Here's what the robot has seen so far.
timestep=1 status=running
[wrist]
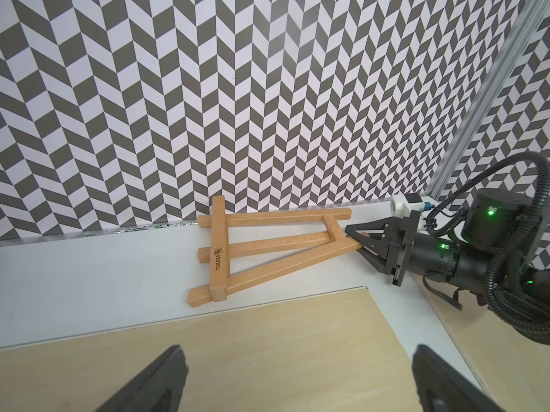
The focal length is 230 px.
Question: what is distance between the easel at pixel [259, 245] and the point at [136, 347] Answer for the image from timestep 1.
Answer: 21.3 centimetres.

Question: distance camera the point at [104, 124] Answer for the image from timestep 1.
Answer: 33.8 centimetres.

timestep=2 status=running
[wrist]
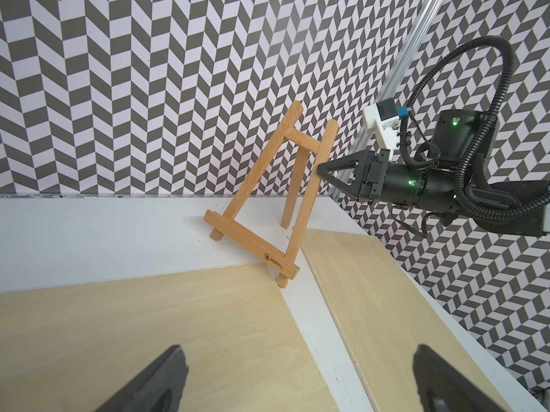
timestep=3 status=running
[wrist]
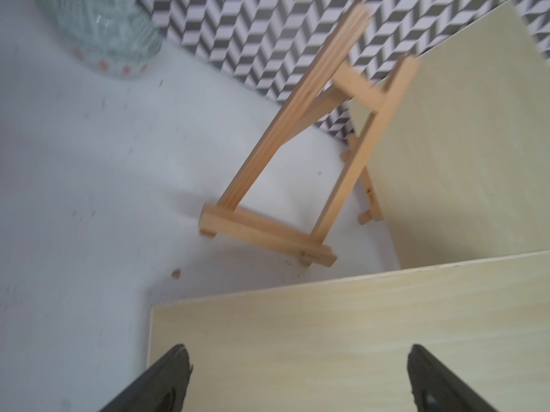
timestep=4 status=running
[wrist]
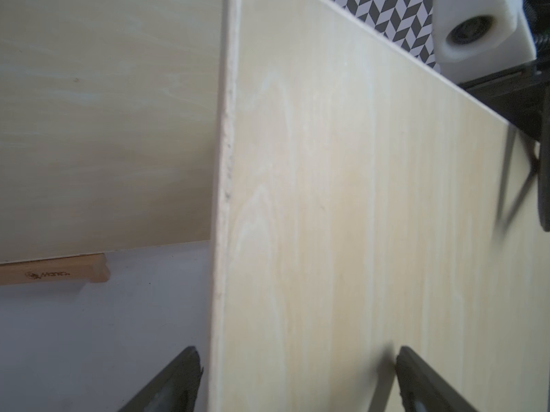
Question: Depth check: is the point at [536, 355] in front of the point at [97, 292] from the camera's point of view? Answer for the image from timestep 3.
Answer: Yes.

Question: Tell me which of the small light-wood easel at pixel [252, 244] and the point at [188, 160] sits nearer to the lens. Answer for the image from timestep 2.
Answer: The small light-wood easel at pixel [252, 244].

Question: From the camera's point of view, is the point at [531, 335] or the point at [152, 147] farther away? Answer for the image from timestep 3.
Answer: The point at [152, 147].

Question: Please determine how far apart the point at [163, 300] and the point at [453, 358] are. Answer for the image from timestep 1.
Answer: 39.4 centimetres.

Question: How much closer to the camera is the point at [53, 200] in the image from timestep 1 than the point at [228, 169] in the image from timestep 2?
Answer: 21.7 centimetres.

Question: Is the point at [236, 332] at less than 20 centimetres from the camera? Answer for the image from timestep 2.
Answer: No.

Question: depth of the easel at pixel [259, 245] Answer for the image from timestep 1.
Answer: 40.3 centimetres.

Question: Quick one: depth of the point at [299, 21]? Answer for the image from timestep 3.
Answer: 41.1 centimetres.

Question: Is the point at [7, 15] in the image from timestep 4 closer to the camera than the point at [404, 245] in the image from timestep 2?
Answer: Yes.

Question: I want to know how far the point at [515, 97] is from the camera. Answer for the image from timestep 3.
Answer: 36.4 centimetres.

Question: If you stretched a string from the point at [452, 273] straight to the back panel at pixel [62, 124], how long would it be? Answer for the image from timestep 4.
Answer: 29.4 centimetres.

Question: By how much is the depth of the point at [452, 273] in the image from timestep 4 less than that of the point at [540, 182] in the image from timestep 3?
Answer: 21.4 centimetres.

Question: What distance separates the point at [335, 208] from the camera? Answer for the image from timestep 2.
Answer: 75.6 centimetres.

